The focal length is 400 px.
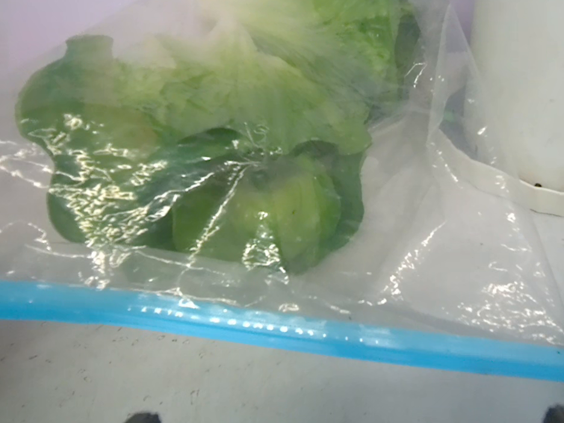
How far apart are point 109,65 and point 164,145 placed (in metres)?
0.062

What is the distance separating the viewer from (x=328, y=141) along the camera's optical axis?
7.36 inches

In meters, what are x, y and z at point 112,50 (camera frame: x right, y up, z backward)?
(-0.080, 0.074, -0.214)

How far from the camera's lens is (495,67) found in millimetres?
187

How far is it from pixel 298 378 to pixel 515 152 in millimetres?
159

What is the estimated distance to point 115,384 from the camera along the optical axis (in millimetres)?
192

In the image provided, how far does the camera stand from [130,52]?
0.696ft

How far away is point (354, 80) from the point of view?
0.778ft

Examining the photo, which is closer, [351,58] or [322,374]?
[322,374]

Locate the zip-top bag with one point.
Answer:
(402, 247)

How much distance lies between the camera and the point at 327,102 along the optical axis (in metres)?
0.204

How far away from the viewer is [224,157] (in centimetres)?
16.4

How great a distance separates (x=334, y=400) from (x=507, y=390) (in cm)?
7.2

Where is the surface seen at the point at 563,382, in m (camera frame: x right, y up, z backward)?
(0.118, -0.067, -0.154)

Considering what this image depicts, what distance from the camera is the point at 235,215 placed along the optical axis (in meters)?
0.170

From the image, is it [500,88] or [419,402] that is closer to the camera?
[419,402]

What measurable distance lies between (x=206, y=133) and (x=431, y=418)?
139mm

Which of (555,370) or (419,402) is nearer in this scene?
(555,370)
